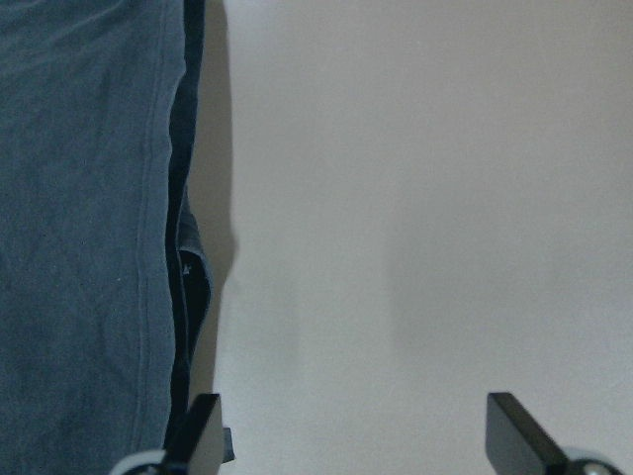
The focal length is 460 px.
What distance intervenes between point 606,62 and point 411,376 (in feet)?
0.708

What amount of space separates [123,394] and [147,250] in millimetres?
82

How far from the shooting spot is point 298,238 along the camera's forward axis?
262mm

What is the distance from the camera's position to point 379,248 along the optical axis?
0.254 m

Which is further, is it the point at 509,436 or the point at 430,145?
the point at 430,145

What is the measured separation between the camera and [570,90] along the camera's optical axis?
267 millimetres

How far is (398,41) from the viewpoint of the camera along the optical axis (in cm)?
29.3

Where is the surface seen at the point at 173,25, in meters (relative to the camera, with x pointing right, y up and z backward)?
(-0.092, 0.135, -0.293)

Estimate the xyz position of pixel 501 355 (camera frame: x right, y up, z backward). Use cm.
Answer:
(9.2, -6.0, -22.8)

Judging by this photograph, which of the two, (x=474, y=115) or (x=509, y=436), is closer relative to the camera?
(x=509, y=436)

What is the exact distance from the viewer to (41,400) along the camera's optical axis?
26.6 cm

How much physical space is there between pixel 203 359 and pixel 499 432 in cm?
16.5

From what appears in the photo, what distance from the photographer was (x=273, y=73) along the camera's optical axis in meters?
0.299

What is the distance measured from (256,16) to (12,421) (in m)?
0.296

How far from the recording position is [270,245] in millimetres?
263

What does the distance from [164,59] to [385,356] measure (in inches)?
8.82

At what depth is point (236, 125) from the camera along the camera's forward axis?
0.958ft

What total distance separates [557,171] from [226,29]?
23.1 centimetres

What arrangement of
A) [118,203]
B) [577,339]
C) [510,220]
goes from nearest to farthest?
[577,339]
[510,220]
[118,203]

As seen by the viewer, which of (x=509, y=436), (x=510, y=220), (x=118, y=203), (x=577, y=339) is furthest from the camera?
(x=118, y=203)

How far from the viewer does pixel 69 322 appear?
27.4cm

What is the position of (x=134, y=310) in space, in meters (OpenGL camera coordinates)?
(-0.107, -0.043, -0.266)

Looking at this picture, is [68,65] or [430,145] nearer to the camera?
[430,145]
